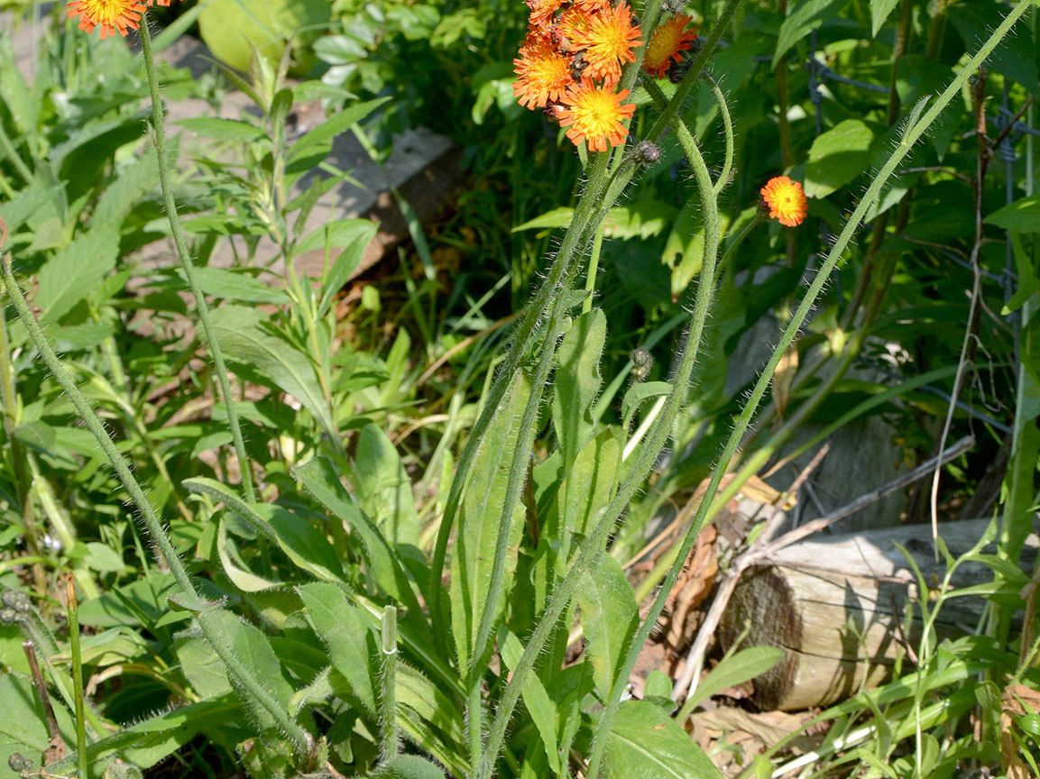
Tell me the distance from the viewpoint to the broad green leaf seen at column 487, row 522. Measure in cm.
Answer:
Somewhere near 70.0cm.
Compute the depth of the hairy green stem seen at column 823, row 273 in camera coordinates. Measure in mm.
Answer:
The camera is 600mm from the hairy green stem seen at column 823, row 273.
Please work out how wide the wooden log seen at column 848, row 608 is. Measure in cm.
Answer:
Close to 5.8cm.
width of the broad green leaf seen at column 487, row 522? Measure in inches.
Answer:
Maybe 0.7in.
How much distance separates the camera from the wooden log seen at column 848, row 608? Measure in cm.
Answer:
It's 80.2cm away.
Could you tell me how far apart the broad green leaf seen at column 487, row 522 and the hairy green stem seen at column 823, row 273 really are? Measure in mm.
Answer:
Somewhere around 164mm.
